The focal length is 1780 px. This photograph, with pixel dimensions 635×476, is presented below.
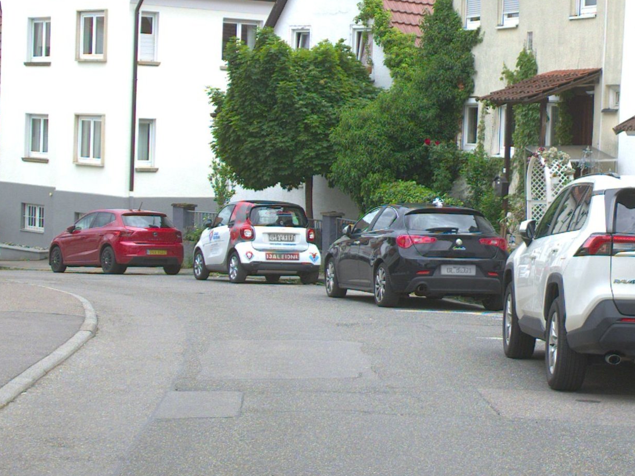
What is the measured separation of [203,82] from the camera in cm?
4861

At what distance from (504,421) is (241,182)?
31612mm

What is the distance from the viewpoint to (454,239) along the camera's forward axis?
23720 mm

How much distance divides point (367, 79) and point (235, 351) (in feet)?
75.7

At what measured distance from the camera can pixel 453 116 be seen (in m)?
35.1

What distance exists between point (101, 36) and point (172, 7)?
8.51 feet

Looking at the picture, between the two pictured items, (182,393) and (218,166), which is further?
(218,166)

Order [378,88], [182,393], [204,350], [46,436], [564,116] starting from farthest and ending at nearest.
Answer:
[378,88] > [564,116] > [204,350] > [182,393] > [46,436]

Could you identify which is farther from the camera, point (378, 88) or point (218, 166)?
point (218, 166)

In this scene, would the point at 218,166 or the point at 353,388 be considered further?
the point at 218,166

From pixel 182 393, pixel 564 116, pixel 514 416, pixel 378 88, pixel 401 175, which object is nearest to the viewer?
pixel 514 416

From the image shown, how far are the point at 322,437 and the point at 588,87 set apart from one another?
19757mm

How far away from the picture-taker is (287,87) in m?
37.9

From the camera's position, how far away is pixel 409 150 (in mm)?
34927

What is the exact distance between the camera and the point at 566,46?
31184 millimetres

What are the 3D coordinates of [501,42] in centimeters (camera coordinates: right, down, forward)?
(352, -371, 3386)

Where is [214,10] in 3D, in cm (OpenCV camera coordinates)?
(-284, -621, 4870)

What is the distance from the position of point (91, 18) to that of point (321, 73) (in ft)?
43.8

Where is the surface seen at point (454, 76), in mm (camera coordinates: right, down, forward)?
(2681, -3146, 34747)

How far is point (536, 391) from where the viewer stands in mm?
13485

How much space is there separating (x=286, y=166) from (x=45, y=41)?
57.8ft

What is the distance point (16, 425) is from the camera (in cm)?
1103

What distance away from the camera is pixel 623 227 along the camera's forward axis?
12849 mm
